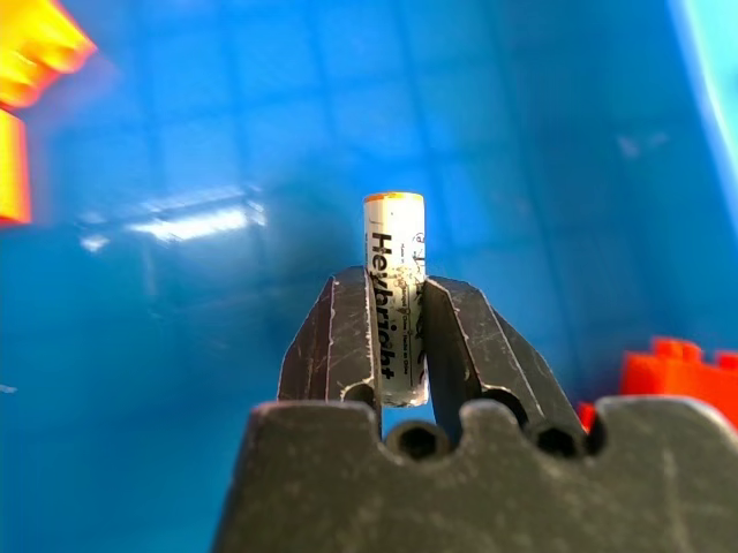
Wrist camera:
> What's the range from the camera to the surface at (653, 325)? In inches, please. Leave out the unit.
5.0
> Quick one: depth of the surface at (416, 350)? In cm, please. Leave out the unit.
10.4
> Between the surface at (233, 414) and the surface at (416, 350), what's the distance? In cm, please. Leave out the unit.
5.5
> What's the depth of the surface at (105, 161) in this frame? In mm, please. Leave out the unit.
132
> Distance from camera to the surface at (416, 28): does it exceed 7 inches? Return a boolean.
false
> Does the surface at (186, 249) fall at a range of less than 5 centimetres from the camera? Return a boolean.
false
